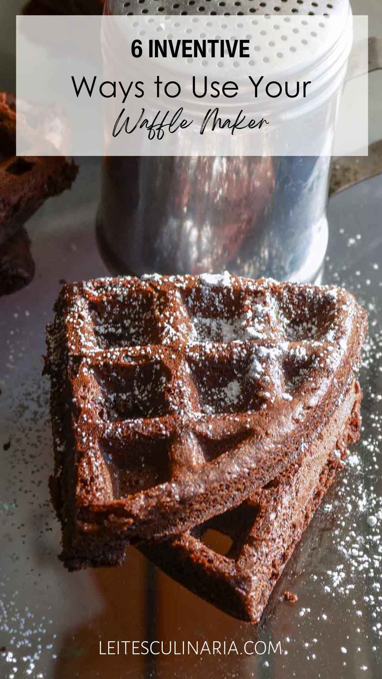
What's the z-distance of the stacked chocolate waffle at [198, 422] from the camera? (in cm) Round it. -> 35 centimetres
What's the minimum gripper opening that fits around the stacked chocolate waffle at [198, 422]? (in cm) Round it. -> 9 centimetres
